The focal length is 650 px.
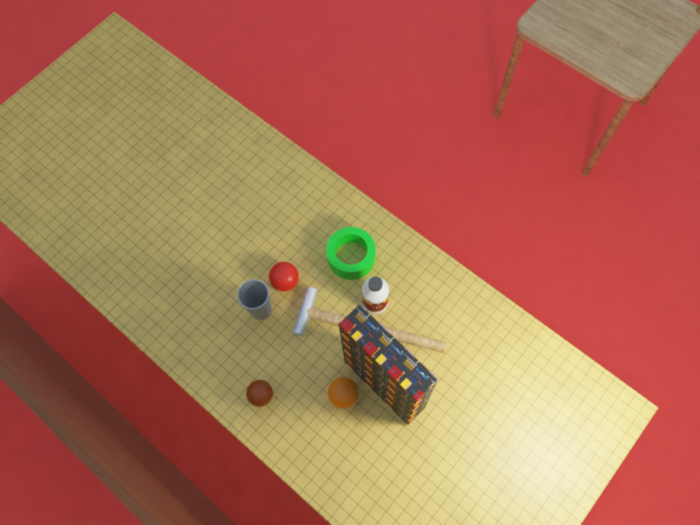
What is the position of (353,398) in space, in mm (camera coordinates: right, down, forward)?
(8, 283, 1354)

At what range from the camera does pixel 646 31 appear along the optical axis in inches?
76.65

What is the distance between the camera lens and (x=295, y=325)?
144.3 centimetres

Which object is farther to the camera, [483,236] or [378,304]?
[483,236]

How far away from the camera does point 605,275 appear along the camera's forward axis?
214.6cm

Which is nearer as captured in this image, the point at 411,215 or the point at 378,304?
the point at 378,304

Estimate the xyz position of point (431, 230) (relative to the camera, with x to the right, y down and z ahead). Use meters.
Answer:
(0.280, -0.109, 2.226)

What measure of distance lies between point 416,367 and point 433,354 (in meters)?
0.310

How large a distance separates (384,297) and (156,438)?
100.9 centimetres

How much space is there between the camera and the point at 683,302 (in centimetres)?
210.3

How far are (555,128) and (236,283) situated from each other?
1.427m

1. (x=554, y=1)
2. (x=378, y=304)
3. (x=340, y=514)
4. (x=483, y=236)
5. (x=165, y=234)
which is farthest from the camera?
(x=483, y=236)

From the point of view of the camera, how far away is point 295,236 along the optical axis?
5.084 ft

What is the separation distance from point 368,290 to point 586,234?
3.705 feet

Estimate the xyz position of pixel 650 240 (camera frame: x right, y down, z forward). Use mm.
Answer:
(1010, -75, 2188)

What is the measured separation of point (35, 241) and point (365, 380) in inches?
34.03

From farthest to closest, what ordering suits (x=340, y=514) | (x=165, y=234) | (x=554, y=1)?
(x=554, y=1), (x=165, y=234), (x=340, y=514)

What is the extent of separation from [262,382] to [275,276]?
0.237 m

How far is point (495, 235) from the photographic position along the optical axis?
87.07 inches

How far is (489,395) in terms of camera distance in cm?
139.4

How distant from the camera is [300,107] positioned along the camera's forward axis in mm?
2434

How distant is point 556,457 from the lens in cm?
134.2

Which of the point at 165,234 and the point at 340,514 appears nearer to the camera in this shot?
the point at 340,514
